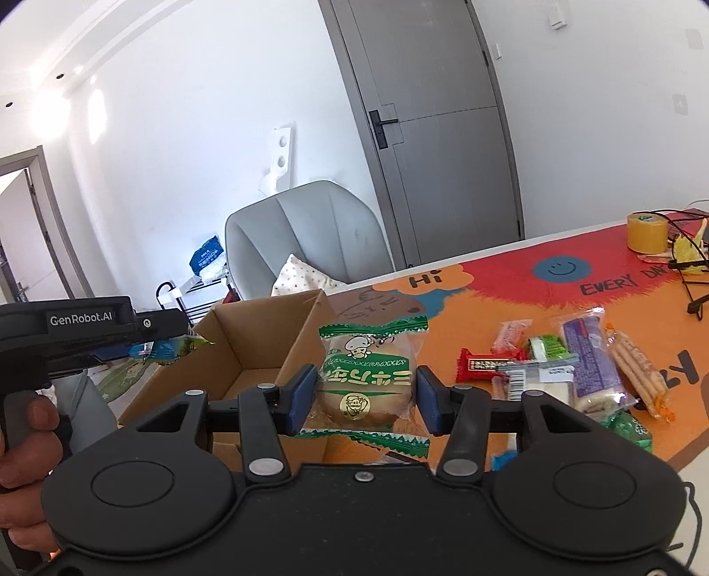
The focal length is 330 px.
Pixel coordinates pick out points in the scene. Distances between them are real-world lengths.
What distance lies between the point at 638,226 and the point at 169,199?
239.4cm

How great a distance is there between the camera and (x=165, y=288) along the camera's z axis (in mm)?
2127

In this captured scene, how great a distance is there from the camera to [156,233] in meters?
2.022

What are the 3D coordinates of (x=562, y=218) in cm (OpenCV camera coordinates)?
(96.8, -36.1, 137.9)

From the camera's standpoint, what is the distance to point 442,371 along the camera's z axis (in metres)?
0.331

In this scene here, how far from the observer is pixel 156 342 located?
16.3 cm

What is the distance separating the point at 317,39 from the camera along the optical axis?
1484 millimetres

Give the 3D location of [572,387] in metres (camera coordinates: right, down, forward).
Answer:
(0.160, 0.073, 0.211)

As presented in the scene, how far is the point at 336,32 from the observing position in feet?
4.784

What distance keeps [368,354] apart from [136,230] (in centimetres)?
257.6

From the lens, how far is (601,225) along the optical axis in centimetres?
52.8

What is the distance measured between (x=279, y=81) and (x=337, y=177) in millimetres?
695

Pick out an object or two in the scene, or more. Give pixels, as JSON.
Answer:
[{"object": "yellow tape roll", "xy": [647, 231]}]

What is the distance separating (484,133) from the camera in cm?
170.5

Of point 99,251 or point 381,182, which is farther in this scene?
point 99,251

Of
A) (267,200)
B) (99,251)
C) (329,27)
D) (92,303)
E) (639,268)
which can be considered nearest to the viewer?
(92,303)

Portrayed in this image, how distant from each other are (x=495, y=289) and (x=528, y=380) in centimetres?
24.2

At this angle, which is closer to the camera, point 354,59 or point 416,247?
point 354,59
